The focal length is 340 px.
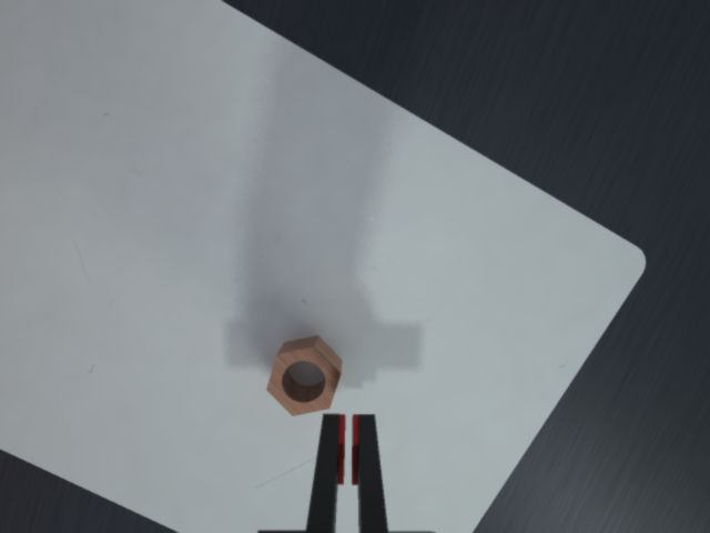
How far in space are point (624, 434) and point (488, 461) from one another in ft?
0.249

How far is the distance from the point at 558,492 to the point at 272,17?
0.951 ft

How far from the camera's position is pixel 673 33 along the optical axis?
0.527ft

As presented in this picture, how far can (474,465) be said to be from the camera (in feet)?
0.612

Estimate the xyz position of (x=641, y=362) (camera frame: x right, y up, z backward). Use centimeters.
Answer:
(15.4, -5.2, -18.1)

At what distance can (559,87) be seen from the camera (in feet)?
0.535

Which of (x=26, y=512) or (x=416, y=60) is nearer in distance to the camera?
(x=416, y=60)

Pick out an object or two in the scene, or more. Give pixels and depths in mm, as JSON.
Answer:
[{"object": "nut", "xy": [301, 393], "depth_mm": 171}]

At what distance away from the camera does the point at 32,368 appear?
0.580ft

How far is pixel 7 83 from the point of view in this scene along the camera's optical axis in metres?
0.160

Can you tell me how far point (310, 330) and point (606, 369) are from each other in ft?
0.525

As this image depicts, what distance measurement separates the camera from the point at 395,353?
0.584 ft

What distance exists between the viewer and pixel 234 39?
0.520 ft

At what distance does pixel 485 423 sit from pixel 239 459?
0.136 meters

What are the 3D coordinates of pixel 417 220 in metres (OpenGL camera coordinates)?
(0.032, 0.023, -0.170)

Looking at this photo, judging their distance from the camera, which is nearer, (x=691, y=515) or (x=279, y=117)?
(x=279, y=117)

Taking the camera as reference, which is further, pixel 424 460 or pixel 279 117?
pixel 424 460

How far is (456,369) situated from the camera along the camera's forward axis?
0.179 meters
